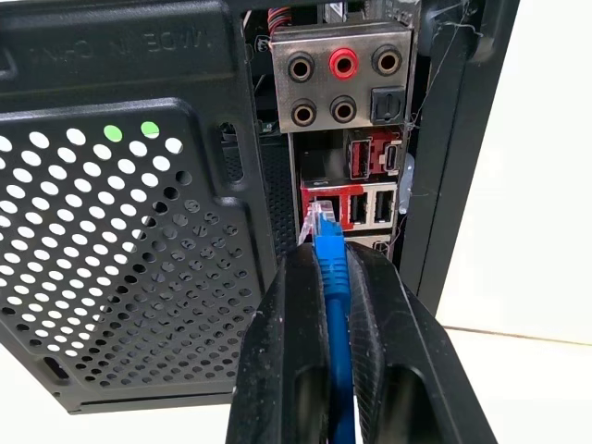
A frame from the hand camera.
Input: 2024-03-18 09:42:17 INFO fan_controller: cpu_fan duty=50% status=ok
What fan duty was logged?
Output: The logged fan duty was 50%.
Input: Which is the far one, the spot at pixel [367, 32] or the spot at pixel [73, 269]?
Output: The spot at pixel [73, 269].
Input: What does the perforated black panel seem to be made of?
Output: Black-painted metal
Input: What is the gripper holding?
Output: The gripper is holding a blue cable with a clear plastic plug.
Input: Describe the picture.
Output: A black gripper holds a blue cable up to the ports on the back of a black computer case with a perforated panel.
